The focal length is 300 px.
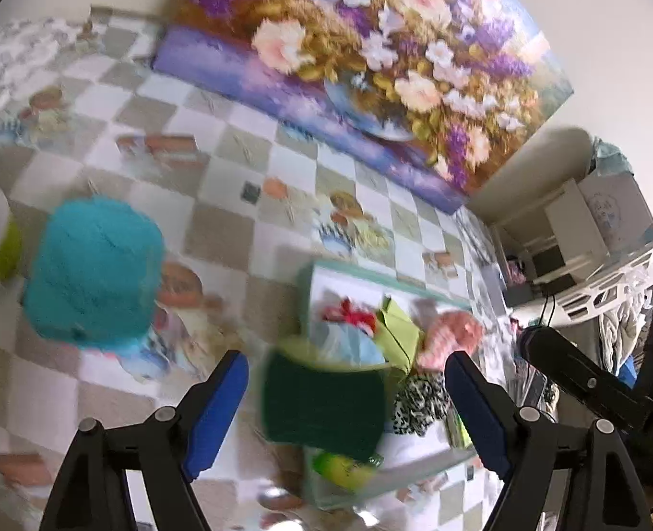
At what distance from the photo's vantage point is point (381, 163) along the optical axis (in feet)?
1.490

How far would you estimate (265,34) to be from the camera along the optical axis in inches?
11.05

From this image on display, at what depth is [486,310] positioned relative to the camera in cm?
51.8

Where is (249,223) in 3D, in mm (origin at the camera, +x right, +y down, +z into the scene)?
(-78, -43, 290)

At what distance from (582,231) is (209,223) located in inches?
29.49

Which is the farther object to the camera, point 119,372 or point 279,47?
point 279,47

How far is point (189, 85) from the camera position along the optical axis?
30.9 cm

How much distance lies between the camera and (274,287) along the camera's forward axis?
279mm

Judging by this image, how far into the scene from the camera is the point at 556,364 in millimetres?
97

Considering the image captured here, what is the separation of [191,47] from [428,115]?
1.172ft

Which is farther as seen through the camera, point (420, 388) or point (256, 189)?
point (256, 189)

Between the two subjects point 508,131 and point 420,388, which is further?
point 508,131

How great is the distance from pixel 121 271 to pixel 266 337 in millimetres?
151

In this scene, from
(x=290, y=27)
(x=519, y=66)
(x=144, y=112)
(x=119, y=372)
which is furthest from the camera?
(x=519, y=66)

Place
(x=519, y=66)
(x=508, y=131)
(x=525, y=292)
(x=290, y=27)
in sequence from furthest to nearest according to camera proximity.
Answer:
1. (x=525, y=292)
2. (x=508, y=131)
3. (x=519, y=66)
4. (x=290, y=27)

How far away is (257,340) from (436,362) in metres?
0.198

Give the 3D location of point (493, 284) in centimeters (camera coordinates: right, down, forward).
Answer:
(34.8, 3.9, 54.3)

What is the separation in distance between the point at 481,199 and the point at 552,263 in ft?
1.436

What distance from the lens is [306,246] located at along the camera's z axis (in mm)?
320

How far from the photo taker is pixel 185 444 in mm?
63

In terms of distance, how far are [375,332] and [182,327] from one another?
18.9 centimetres

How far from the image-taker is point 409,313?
0.374 m

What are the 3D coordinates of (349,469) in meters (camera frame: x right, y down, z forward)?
(0.017, 0.177, 0.211)
